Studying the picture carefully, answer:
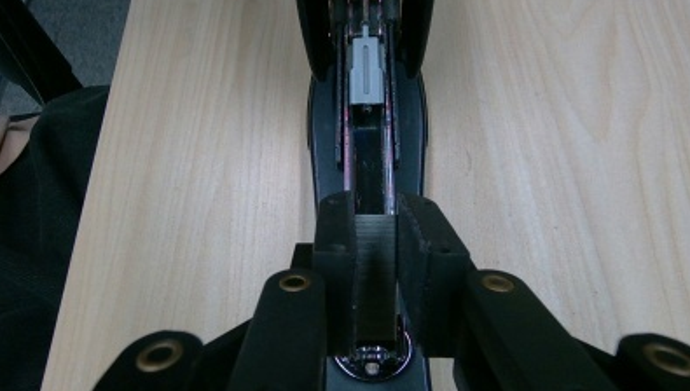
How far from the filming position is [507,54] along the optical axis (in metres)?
0.19

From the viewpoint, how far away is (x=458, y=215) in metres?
0.16

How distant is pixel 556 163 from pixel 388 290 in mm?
117

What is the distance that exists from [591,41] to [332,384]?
0.20m

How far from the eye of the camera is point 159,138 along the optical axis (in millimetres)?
186

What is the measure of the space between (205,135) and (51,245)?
4.00 inches

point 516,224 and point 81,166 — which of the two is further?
point 81,166

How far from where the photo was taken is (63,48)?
1017 mm

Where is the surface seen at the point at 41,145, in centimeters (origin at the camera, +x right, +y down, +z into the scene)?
(-16.0, -2.6, 19.8)

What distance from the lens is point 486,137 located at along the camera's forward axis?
0.18 metres

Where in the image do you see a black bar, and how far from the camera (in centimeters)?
(374, 271), 9.7 centimeters

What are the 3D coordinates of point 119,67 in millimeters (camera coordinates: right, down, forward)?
(-121, -69, 203)

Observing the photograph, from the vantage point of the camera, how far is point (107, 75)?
0.98 meters

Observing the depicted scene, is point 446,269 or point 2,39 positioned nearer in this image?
point 446,269

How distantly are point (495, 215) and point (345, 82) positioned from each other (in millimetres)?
85

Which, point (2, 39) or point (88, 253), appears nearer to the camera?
point (88, 253)

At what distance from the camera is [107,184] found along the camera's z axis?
0.18 metres

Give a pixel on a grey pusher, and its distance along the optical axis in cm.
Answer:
[367,70], 13.9 cm

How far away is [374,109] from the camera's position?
5.52 inches
